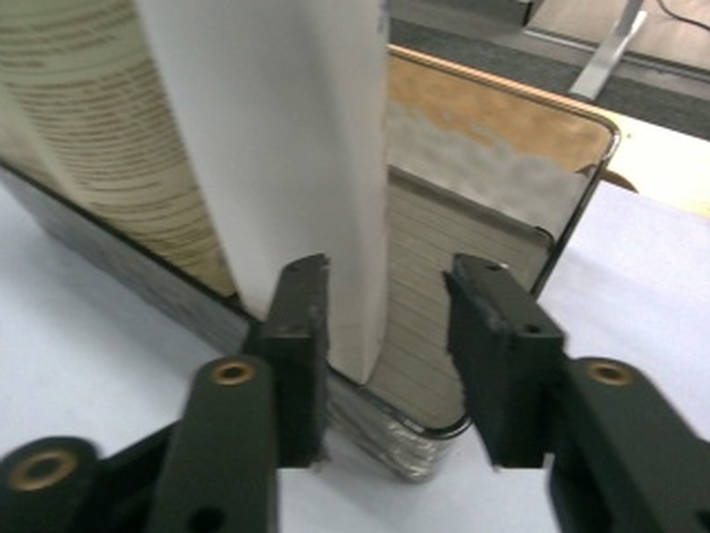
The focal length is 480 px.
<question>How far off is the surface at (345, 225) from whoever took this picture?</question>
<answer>123 mm.</answer>
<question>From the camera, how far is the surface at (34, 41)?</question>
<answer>122 mm.</answer>
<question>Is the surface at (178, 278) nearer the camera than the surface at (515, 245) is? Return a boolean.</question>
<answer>True</answer>
